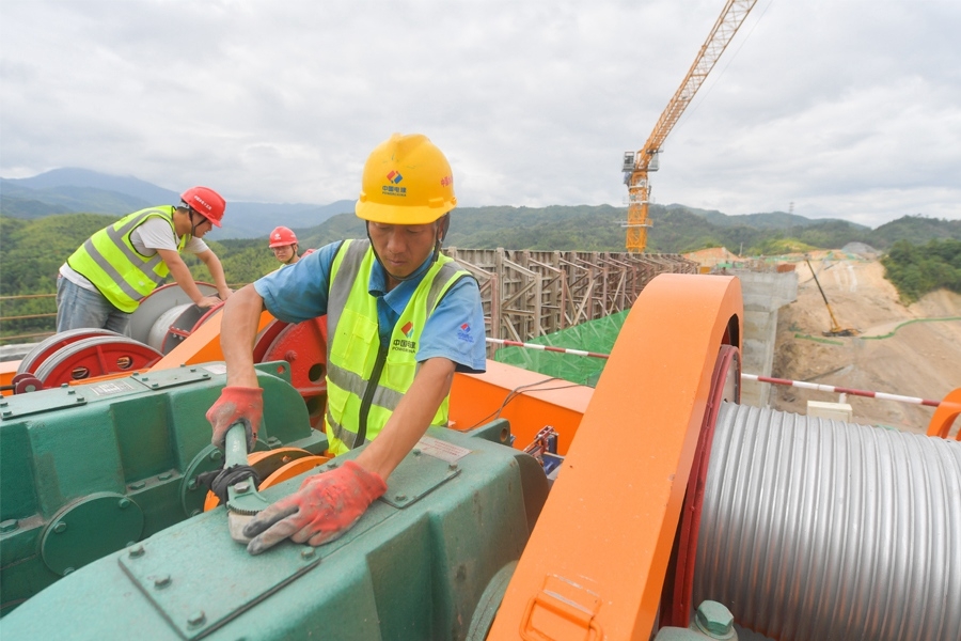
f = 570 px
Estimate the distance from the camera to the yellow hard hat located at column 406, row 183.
1.211 meters

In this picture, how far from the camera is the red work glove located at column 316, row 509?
0.892 meters

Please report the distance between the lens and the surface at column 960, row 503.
1.079 meters

